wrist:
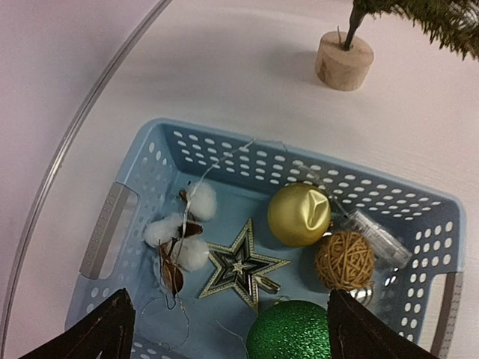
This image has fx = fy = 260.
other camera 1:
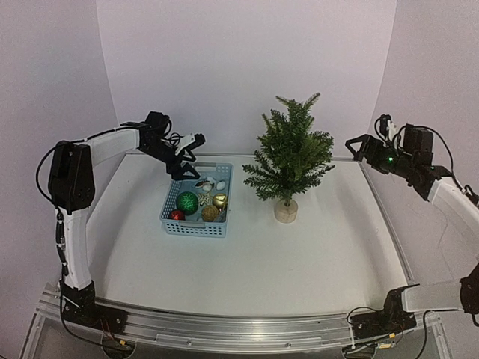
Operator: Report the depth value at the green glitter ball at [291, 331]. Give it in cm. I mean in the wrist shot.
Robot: about 15.7 cm
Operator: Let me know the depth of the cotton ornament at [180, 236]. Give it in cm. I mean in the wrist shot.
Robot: about 23.0 cm
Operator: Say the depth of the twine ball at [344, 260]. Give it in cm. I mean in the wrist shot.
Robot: about 18.5 cm
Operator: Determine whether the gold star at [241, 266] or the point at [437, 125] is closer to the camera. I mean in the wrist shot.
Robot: the gold star at [241, 266]
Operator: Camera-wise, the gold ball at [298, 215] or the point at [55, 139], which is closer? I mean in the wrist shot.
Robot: the gold ball at [298, 215]
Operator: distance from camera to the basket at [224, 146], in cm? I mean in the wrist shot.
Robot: about 20.9 cm
